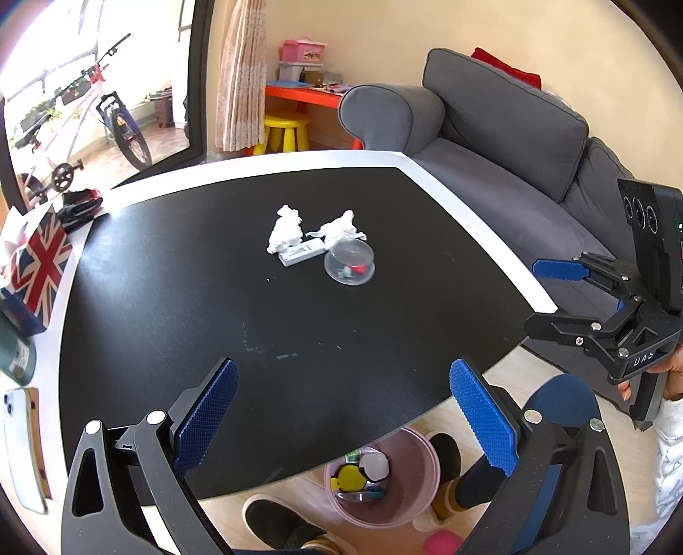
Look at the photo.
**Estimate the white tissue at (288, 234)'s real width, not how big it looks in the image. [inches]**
1.4

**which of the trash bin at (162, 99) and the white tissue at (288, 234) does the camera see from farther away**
trash bin

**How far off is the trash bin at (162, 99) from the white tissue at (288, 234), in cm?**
247.2

